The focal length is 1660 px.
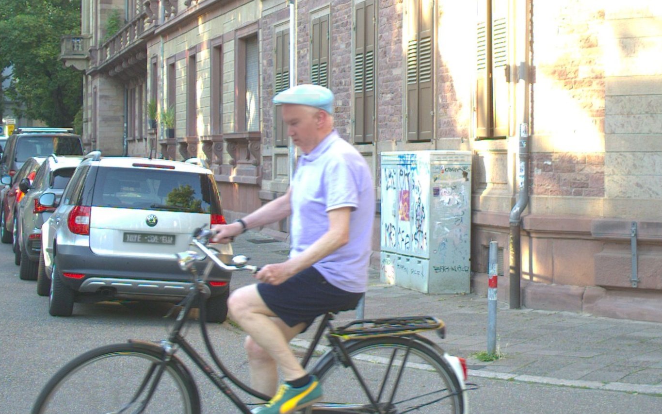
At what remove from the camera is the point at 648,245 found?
16.1 meters

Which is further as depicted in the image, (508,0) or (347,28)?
(347,28)

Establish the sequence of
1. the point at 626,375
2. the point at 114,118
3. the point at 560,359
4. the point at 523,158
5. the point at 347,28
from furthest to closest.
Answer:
1. the point at 114,118
2. the point at 347,28
3. the point at 523,158
4. the point at 560,359
5. the point at 626,375

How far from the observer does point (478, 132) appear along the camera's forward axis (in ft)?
63.6

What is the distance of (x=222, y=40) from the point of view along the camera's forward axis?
3696cm

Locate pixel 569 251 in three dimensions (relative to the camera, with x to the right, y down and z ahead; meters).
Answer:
(2.43, 0.45, 16.91)

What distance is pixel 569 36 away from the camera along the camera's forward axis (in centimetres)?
1684

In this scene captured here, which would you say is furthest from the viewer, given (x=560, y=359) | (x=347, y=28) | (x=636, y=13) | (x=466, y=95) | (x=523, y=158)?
(x=347, y=28)

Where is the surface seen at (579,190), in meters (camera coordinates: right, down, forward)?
(2.51, -0.16, 16.80)

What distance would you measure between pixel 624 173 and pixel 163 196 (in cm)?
453

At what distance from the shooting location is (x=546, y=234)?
17.0 m

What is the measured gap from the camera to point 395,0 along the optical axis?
22928mm

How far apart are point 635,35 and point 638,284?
7.88ft

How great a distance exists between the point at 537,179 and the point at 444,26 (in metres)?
4.05

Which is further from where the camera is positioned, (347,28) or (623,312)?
(347,28)

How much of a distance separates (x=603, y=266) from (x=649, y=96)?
5.88ft

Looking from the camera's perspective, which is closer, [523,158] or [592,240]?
[592,240]

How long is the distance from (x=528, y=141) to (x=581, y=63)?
4.15 feet

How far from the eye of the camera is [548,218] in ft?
55.7

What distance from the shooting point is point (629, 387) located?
40.3ft

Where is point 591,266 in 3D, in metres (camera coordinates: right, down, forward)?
(2.63, 0.60, 16.75)

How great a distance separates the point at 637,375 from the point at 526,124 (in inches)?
213

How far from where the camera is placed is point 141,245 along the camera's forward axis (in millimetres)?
16275
